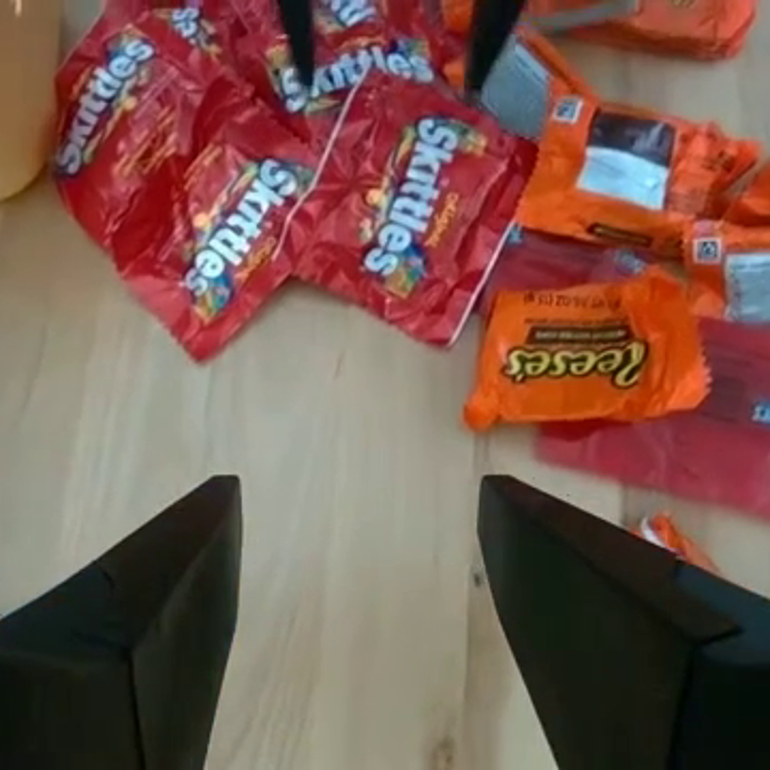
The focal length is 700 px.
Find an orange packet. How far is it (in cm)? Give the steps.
Pixel: (589, 356)
Opposite edges: (478, 367), (698, 340)
Size in pixels = √((698 − 478)² + (367 − 340)²) = 222 px
Actual size ≈ 6.5 cm
Depth = focal length × actual size / size in pixels = 700 × 6.5 / 222 = 20.5 cm
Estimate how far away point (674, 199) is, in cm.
23.0
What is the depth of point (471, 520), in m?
0.228
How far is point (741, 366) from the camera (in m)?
0.225
